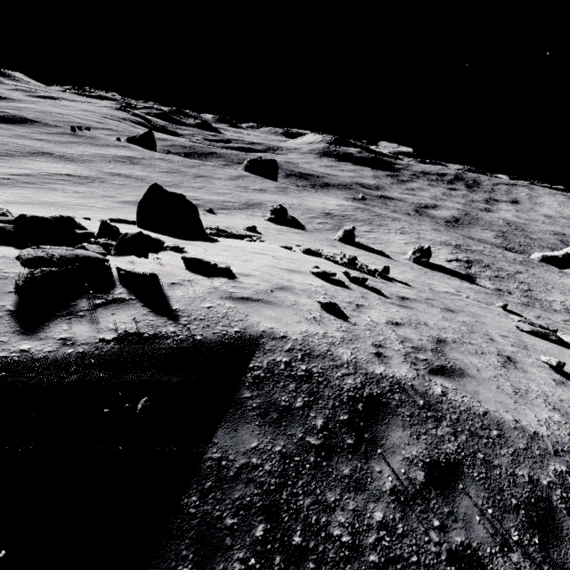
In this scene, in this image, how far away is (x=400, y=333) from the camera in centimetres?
668

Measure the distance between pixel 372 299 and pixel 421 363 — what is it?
3.90 m

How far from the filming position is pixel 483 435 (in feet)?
13.4

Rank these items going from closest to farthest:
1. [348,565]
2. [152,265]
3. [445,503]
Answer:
[348,565], [445,503], [152,265]

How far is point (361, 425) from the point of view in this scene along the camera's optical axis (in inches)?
147

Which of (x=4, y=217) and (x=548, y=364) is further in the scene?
(x=548, y=364)

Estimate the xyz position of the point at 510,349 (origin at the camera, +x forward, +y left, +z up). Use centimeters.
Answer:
(838, -664, -190)

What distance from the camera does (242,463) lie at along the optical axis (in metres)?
2.99

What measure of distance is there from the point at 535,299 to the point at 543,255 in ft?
139

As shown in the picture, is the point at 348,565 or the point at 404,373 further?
the point at 404,373

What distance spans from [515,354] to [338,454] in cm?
748

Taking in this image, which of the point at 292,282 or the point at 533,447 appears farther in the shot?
the point at 292,282

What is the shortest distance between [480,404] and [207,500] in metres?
4.37

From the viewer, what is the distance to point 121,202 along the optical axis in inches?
1455

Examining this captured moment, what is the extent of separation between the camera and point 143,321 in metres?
4.11

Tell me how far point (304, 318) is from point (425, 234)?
51647mm

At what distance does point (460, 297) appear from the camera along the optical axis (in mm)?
19281

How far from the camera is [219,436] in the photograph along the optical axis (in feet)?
10.3

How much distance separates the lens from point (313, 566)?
2.45 metres

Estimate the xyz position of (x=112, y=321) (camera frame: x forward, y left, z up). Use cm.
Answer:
(396, 239, -50)

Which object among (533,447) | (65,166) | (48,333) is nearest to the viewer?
(48,333)

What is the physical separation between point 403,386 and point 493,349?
16.9 ft

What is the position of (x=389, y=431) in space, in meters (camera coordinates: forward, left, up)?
(3.75, -1.38, -1.93)
